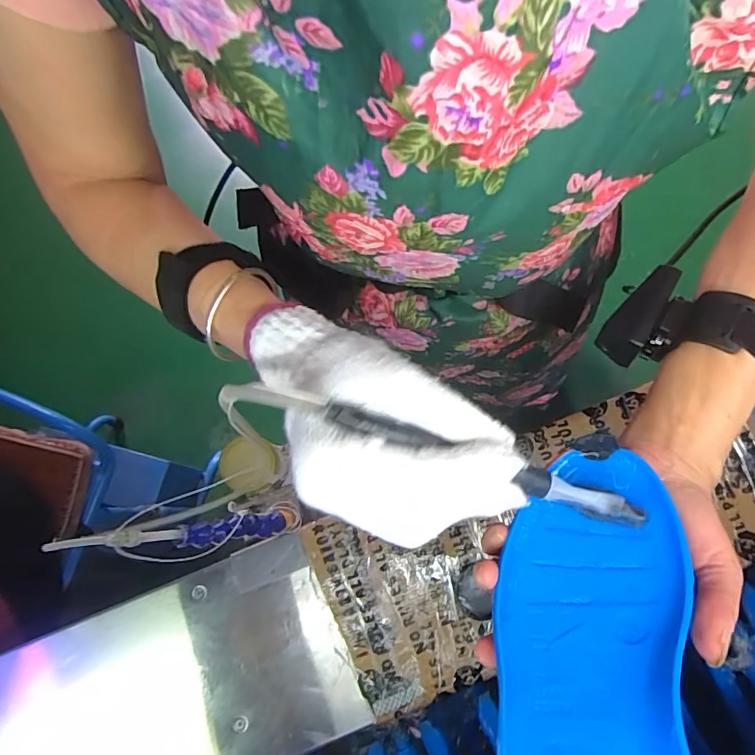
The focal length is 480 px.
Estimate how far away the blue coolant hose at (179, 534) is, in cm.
49.5
